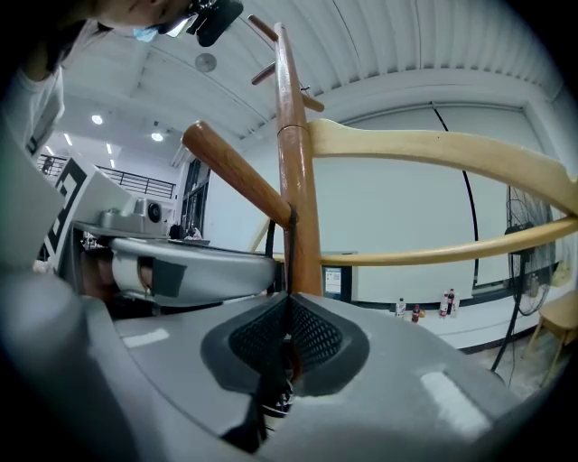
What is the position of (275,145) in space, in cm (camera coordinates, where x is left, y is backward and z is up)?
(19.2, -176.2, 114.2)

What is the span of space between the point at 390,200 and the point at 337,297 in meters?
1.100

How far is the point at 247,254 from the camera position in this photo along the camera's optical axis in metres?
0.083

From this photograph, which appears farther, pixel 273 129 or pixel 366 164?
pixel 273 129

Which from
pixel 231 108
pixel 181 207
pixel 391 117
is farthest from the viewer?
pixel 181 207

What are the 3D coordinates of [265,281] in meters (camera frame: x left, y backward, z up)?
(0.015, -0.084, -0.036)

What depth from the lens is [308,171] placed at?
110 mm

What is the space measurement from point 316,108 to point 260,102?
1.923 metres

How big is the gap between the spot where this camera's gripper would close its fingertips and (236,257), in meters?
0.053

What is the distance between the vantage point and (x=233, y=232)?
6.863ft

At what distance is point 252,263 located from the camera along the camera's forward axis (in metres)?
0.078

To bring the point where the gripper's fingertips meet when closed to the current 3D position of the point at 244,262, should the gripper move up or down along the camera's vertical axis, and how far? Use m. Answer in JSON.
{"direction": "up", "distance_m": 0.032}

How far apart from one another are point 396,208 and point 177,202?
22.223ft

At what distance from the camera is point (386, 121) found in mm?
1110

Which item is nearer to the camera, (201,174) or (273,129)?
(273,129)

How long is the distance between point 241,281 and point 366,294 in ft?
4.778

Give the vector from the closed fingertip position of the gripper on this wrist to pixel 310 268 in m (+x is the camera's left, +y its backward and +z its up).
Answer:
(-0.026, -0.009, 0.016)

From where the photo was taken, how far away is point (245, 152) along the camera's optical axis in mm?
2149

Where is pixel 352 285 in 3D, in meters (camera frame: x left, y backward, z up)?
(-0.253, -0.488, -0.235)

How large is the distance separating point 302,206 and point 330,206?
4.661ft

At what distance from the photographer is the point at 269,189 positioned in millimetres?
86

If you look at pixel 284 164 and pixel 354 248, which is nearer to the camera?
pixel 284 164

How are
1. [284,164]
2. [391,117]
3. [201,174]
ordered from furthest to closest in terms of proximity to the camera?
1. [201,174]
2. [391,117]
3. [284,164]

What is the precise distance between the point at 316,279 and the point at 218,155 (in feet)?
0.384

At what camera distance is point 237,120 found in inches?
65.91

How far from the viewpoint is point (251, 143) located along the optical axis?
6.486 feet

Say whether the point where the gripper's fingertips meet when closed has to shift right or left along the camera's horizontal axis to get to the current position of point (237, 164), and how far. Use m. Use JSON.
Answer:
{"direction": "left", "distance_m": 0.021}
